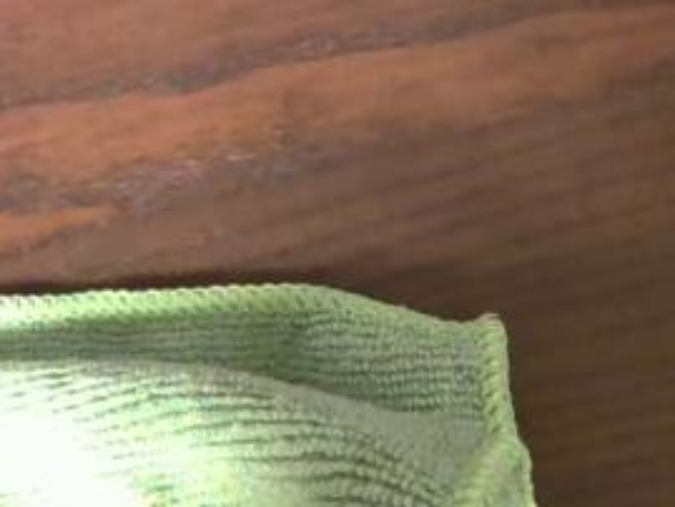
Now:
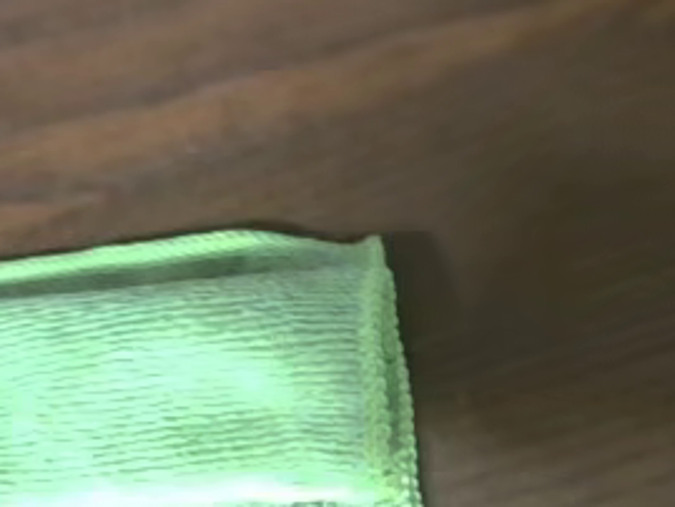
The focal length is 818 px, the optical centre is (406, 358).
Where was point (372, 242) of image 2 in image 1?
[490, 323]
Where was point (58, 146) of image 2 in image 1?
[50, 136]
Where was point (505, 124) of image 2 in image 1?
out of view
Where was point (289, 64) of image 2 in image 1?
[381, 45]
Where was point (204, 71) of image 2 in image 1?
[260, 46]
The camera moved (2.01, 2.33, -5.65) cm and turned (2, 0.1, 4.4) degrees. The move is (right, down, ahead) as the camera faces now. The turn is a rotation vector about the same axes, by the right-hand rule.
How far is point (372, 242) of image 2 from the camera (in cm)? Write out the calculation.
Match in image 1: (490, 323)
Lens distortion: small
With the camera's turn undone = (490, 323) rotated by (-2, -0.1, -4.4) degrees = (487, 345)
Shift in x = 487 - 372 = 115 px
Pixels from centre = 487 - 406 = 81 px
Depth = (focal length · move right - pixels from centre · move ahead) / shift = (818 · 2.01 - 81 · (-5.65)) / 115 = (1644.18 - (-457.65)) / 115 = 2101.83 / 115 = 18.3 cm
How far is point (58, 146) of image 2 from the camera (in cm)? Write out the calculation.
Match in image 1: (50, 136)
Lens distortion: small
With the camera's turn undone = (50, 136) rotated by (-2, -0.1, -4.4) degrees = (36, 194)
Shift in y = 194 - 146 = 48 px
Pixels from centre = 194 - 358 = -164 px
Depth = (focal length · move down - pixels from centre · move ahead) / shift = (818 · 2.33 - (-164) · (-5.65)) / 48 = (1905.94 - 926.6) / 48 = 979.34 / 48 = 20.4 cm
